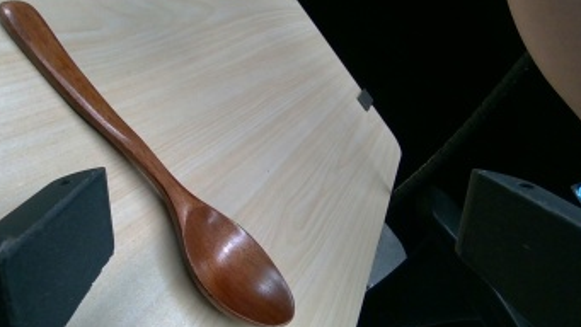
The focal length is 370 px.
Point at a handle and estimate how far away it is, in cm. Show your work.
Position in the image: (28, 28)
Endpoints: (5, 2), (175, 204)
Apparent size = √((175 − 5)² + (204 − 2)²) = 264 px
Real size ≈ 11.1 cm
Distance = focal length × real size ÷ apparent size = 370 × 11.1 ÷ 264 = 15.6 cm
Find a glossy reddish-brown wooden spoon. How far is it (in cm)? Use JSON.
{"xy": [237, 280], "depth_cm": 16.6}
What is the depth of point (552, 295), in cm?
7.4
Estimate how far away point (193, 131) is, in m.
0.21
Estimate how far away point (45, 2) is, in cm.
17.9
